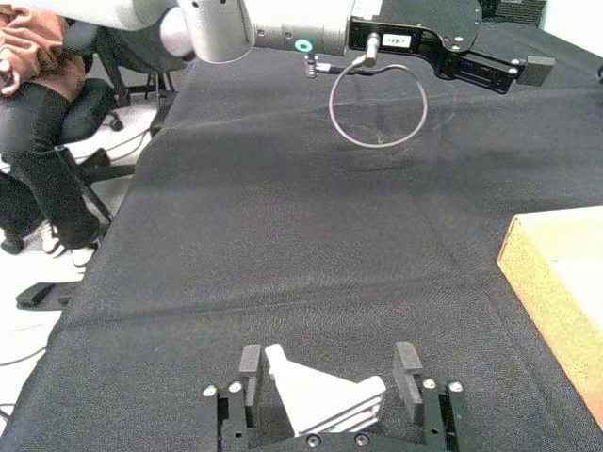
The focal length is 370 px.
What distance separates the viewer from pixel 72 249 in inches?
50.19

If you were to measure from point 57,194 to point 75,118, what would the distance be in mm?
243

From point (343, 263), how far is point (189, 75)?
439mm

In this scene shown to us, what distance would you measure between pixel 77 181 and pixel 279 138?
1.124 metres

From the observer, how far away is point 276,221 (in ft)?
0.956

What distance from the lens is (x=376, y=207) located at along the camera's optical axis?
29.7 centimetres

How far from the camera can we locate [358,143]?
14.19 inches

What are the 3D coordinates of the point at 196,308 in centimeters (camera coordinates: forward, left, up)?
(23.3, 6.5, -5.1)

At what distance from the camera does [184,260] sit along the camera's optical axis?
0.266 meters

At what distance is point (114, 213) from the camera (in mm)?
1484

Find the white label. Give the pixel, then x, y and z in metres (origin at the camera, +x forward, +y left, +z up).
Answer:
[398,42], at (0.287, -0.076, 0.143)

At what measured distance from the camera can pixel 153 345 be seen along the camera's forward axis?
0.215m

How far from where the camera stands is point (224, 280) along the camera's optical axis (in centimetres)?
25.0

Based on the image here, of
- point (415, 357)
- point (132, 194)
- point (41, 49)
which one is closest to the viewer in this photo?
point (415, 357)

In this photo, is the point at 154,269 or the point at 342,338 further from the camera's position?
the point at 154,269

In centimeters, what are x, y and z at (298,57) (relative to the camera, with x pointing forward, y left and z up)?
(58.8, 0.4, 26.9)

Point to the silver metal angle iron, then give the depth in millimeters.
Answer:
(325, 396), 158 millimeters

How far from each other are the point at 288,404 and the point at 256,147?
27.8 cm

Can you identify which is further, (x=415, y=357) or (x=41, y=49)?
(x=41, y=49)
